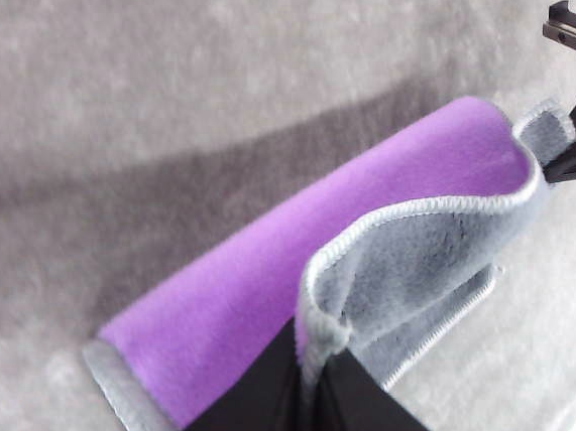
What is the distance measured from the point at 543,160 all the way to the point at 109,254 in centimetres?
20.1

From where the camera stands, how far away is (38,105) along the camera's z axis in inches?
5.87

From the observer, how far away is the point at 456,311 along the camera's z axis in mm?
273

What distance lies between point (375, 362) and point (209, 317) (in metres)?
0.100

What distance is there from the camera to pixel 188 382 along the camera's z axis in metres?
0.156

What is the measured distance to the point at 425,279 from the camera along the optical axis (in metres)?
0.178

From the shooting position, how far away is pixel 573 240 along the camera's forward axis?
387 mm

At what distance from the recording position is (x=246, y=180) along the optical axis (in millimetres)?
193

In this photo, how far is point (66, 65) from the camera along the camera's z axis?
0.154m

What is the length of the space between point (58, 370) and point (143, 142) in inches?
3.21

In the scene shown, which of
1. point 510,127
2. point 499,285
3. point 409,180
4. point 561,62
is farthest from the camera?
point 561,62

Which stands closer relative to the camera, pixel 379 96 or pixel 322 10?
pixel 322 10

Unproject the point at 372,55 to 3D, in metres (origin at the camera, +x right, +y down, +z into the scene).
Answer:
(0.044, -0.083, 0.238)

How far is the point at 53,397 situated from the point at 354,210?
0.130 metres

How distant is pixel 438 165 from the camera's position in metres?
0.217

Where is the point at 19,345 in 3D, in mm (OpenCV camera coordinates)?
(-83, 41, 145)

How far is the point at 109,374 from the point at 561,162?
0.214 metres

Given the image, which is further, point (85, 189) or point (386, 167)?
point (386, 167)

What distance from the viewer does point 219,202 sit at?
7.31 inches

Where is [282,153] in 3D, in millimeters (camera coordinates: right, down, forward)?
(-2, -28, 204)

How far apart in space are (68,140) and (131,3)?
5.5cm

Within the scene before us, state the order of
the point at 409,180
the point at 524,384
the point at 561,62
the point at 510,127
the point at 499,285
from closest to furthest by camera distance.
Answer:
the point at 409,180 → the point at 510,127 → the point at 499,285 → the point at 524,384 → the point at 561,62

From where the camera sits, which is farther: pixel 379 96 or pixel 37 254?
pixel 379 96
